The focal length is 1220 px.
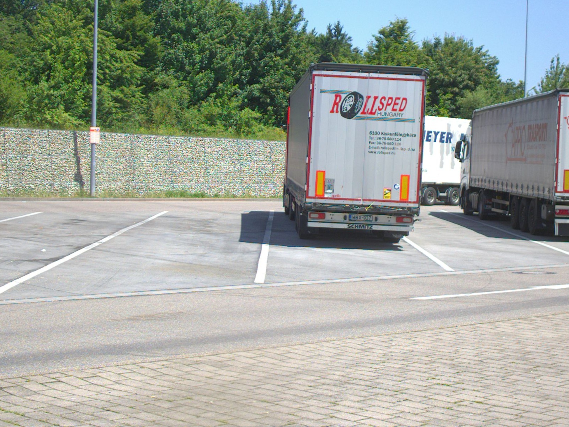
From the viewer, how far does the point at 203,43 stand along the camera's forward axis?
186 feet

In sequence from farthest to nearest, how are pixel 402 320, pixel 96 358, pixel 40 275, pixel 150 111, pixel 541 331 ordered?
pixel 150 111, pixel 40 275, pixel 402 320, pixel 541 331, pixel 96 358

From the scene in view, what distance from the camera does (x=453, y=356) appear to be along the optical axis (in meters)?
10.0

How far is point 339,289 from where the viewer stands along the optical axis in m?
17.9

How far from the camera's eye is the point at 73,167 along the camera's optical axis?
47.8 metres

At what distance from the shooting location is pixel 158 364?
9028mm

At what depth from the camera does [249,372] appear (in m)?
9.02

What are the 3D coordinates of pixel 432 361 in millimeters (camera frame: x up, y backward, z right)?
(-1176, -9760, 1183)

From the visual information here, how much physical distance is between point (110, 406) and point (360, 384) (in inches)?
74.6

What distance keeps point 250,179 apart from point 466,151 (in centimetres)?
1109

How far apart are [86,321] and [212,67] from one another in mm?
46015

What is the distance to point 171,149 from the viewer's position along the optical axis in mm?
51565

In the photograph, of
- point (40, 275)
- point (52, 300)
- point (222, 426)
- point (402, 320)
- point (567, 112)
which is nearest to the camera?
point (222, 426)

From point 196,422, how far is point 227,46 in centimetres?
5177

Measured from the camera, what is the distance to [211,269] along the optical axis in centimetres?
2112

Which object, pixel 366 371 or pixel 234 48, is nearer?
pixel 366 371

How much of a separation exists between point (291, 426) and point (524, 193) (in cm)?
3174

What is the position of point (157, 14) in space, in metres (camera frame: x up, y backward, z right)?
(9.25, -57.03, -5.93)

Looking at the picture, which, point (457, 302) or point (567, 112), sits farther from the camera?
point (567, 112)

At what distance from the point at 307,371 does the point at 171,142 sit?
42.9m

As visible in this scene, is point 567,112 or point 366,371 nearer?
point 366,371

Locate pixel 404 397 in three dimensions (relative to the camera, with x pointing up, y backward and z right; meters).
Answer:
(-1.22, -8.15, 0.80)

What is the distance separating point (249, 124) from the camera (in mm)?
58103
